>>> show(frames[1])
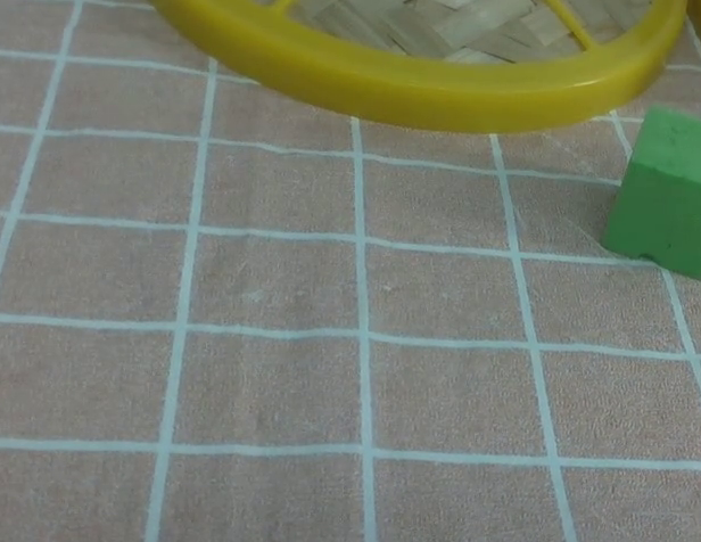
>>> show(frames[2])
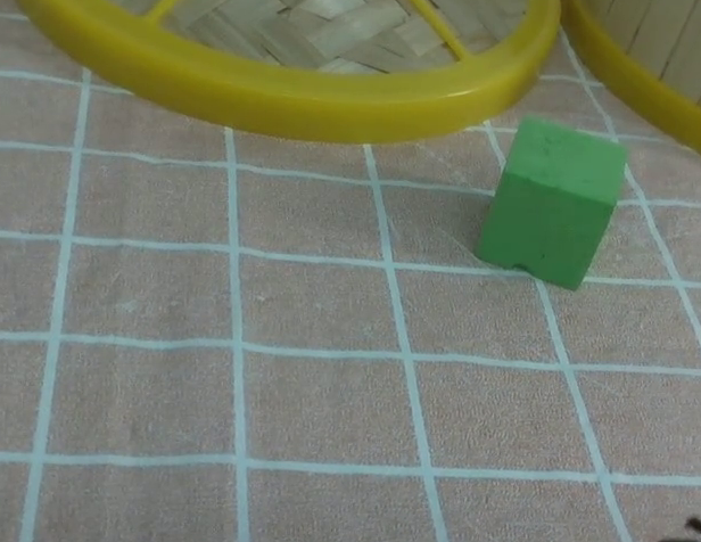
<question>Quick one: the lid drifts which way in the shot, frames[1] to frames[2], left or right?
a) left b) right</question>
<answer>a</answer>
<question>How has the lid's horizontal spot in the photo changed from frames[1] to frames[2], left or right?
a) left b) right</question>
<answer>a</answer>
